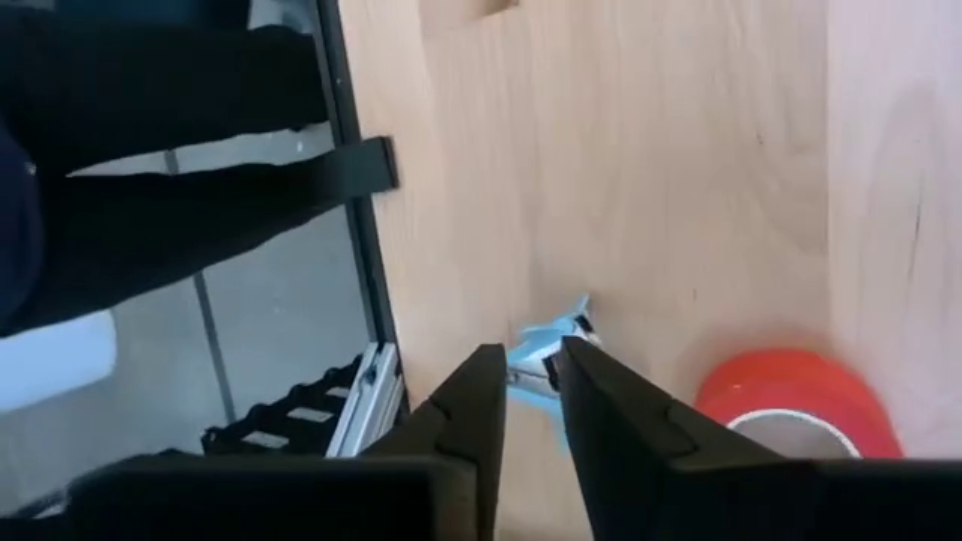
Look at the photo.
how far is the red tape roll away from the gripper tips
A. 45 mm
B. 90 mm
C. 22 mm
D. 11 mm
B. 90 mm
